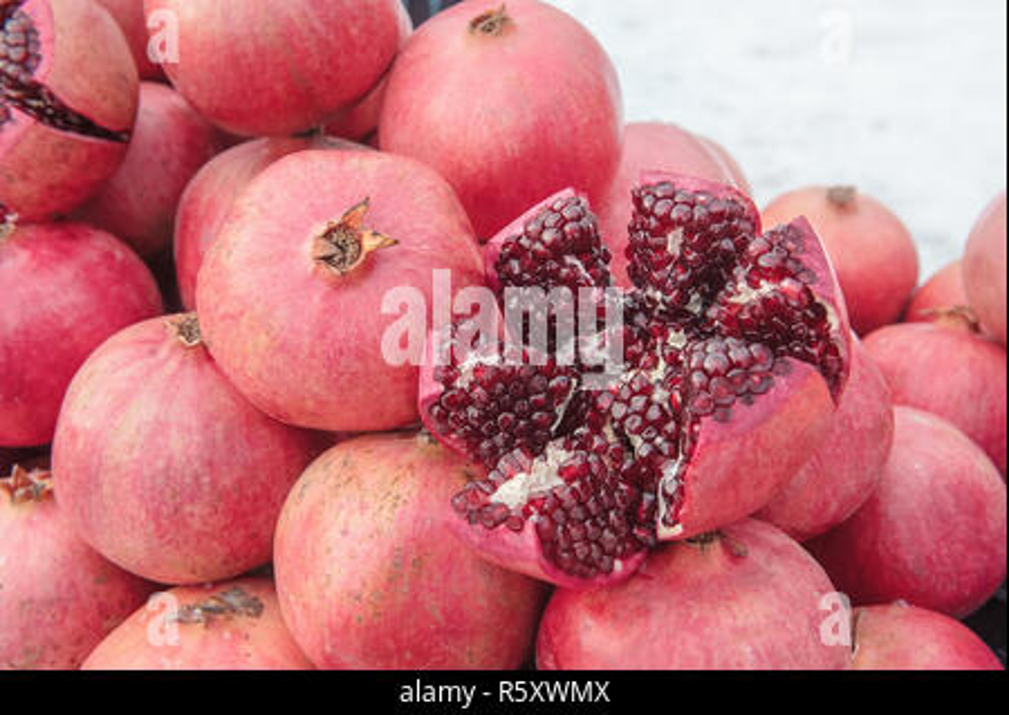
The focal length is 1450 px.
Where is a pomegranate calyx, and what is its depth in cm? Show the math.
Position in the image: (220, 608)
Edge pixels: (173, 617), (261, 601)
Apparent size = √((261 - 173)² + (617 - 601)²) = 89 px
Actual size ≈ 2.8 cm
Distance = focal length · actual size / apparent size = 1450 · 2.8 / 89 = 45.6 cm
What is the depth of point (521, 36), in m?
0.494
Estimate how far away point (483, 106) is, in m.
0.481
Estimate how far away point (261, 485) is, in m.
0.454
